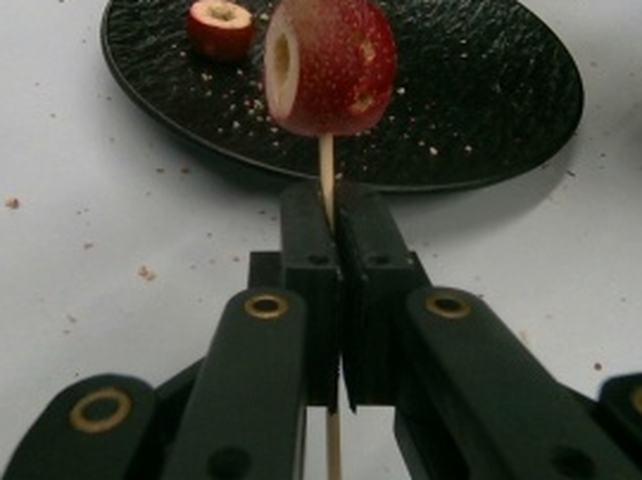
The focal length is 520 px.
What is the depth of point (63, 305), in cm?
14.8
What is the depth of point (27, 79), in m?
0.220
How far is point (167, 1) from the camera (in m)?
0.244
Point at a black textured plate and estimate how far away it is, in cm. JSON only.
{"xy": [481, 117], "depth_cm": 21.0}
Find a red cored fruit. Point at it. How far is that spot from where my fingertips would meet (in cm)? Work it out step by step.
Where the fingertips would meet: at (317, 229), depth ≈ 11.4 cm
Red cored fruit: at (331, 46), depth ≈ 7.9 cm
Ahead = object depth - fingertip depth = 7.9 - 11.4 = -3.5 cm
Right of the fingertips ≈ -0.1 cm
Down from the fingertips ≈ -3.0 cm
Distance = sqrt(ahead^2 + right^2 + down^2) = sqrt((-3.5)^2 + (-0.1)^2 + (-3.0)^2) = 4.6 cm
